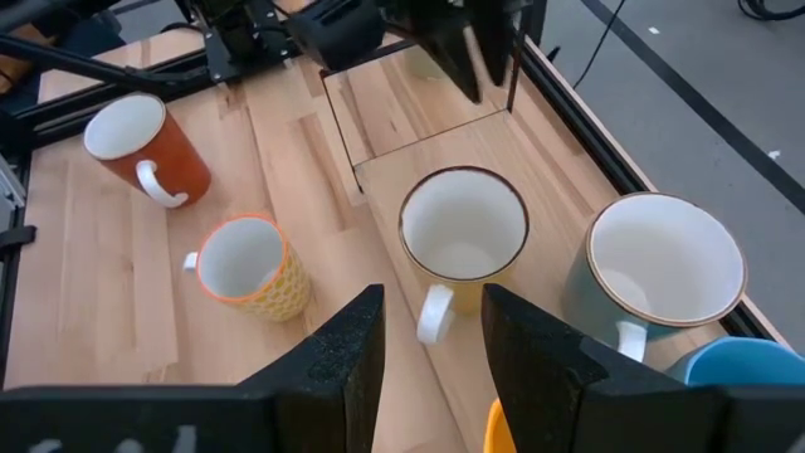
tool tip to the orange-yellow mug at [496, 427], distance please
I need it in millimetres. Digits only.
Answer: 181
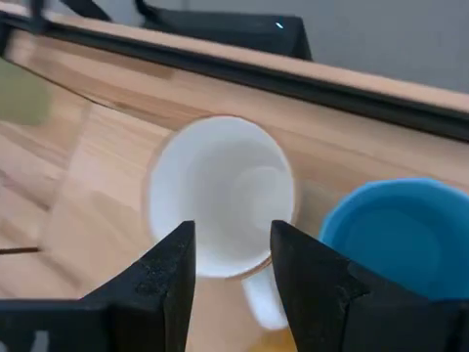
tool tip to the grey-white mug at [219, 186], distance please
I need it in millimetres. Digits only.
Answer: 87
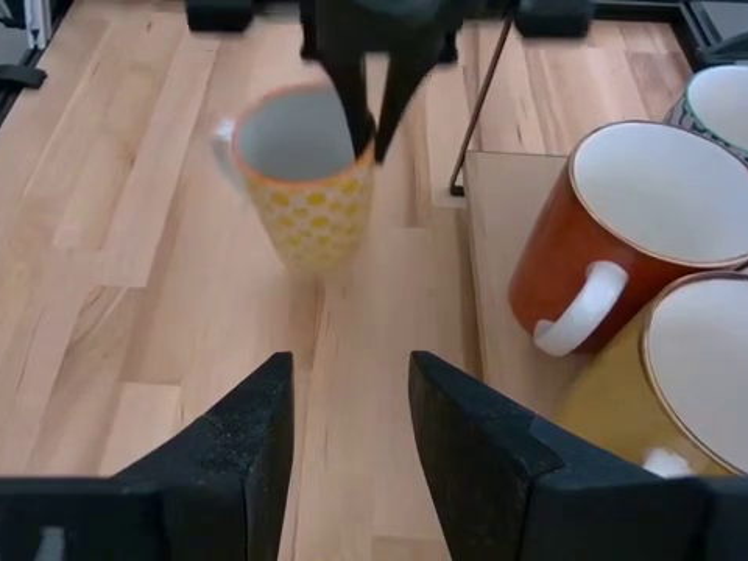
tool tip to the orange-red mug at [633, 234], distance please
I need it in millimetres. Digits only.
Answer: 189
